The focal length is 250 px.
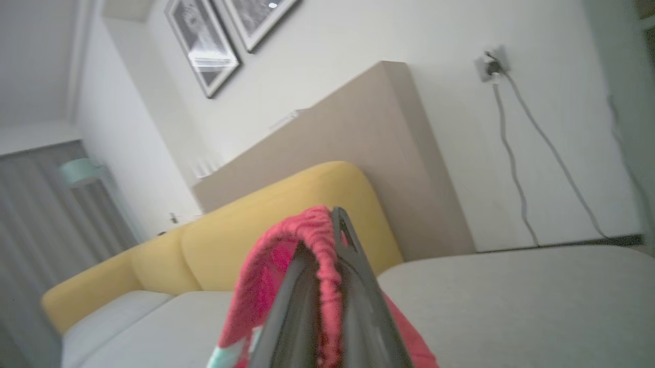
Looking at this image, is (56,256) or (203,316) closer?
(203,316)

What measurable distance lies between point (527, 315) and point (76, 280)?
2.910 m

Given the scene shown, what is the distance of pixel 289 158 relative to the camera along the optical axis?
1.126 meters

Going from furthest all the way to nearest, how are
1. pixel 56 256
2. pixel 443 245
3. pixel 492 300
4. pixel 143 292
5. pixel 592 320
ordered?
pixel 56 256 → pixel 143 292 → pixel 443 245 → pixel 492 300 → pixel 592 320

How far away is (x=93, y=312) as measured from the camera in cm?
182.4

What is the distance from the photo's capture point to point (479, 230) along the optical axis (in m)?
1.061

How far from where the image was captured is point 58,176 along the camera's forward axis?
8.629ft

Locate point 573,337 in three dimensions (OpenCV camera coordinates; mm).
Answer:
(305, 177, 293)

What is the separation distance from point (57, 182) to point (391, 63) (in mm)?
3666

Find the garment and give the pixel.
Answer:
(323, 265)

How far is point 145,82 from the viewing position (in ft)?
5.512

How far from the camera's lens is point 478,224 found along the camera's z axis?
105.3cm

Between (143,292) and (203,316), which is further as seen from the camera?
(143,292)

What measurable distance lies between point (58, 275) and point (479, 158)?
379.3 cm

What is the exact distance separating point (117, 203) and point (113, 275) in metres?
1.238

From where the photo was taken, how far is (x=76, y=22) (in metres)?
1.746

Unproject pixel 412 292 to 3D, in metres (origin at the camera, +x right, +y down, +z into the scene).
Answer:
(0.175, 0.202, 0.519)

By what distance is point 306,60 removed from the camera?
1.190 m
